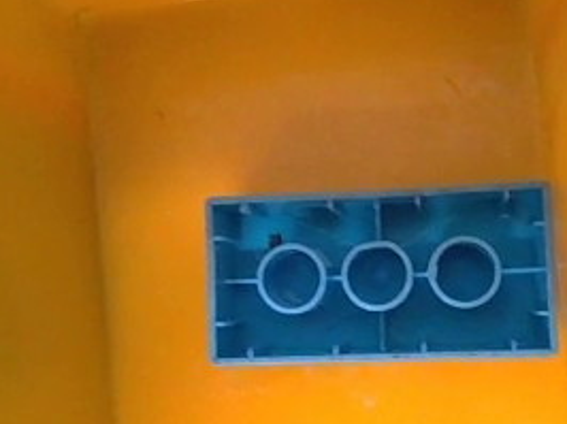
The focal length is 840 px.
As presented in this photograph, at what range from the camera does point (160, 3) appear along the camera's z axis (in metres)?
0.189

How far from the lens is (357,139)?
0.181m

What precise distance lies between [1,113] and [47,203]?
0.021m

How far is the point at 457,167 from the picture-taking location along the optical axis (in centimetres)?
17.6

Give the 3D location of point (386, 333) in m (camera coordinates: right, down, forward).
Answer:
(0.019, 0.023, 0.155)

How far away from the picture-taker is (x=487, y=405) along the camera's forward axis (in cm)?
17.0

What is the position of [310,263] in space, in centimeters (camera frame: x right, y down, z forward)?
(0.5, 1.0, 15.8)

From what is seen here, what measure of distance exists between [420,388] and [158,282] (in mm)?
61

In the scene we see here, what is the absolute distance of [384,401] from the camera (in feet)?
0.572

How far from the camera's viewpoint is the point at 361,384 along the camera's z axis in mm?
176

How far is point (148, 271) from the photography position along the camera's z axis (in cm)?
18.7

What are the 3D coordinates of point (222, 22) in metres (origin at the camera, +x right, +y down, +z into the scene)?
(-0.013, -0.042, 0.188)

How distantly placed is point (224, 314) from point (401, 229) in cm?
3.7

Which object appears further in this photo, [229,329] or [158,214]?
[158,214]

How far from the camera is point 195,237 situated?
186mm

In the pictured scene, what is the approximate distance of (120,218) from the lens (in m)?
0.189

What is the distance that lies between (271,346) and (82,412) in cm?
4.3

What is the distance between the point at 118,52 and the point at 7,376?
0.265ft

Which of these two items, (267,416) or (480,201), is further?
(267,416)

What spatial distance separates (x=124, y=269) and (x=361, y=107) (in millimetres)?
63

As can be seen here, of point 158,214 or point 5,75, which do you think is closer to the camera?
point 5,75
